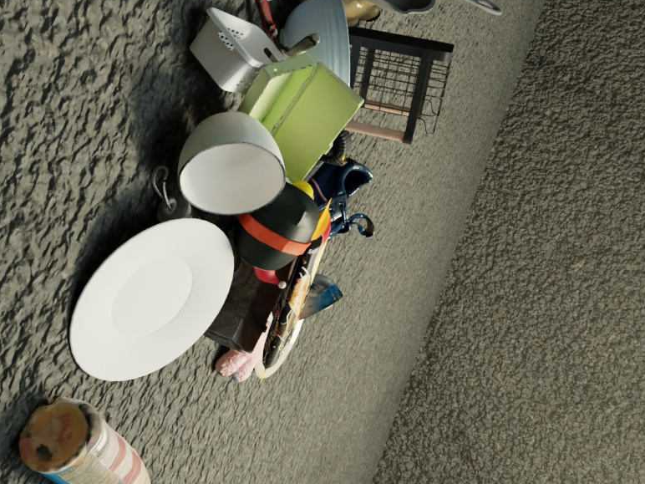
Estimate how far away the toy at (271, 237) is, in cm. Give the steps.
Endpoints: (239, 257), (317, 204)
Physical size ≈ 10.9 cm
Size in the image = √((317 - 239)² + (257 - 204)²) = 94 px
Focal length ≈ 770 px
Distance = focal length · physical size / size in the image = 770 · 10.9 / 94 = 89.3 cm
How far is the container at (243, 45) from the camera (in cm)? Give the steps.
Endpoints: (206, 9), (258, 70)
Physical size ≈ 8.8 cm
Size in the image = √((258 - 206)² + (70 - 9)²) = 80 px
Distance = focal length · physical size / size in the image = 770 · 8.8 / 80 = 84.7 cm
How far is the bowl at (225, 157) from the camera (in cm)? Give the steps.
Endpoints: (178, 164), (284, 164)
Physical size ≈ 11.4 cm
Size in the image = 284 - 178 = 106 px
Distance = focal length · physical size / size in the image = 770 · 11.4 / 106 = 82.8 cm
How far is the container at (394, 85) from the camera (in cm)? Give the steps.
Endpoints: (400, 34), (400, 142)
Physical size ≈ 16.2 cm
Size in the image = 142 - 34 = 108 px
Distance = focal length · physical size / size in the image = 770 · 16.2 / 108 = 115.5 cm
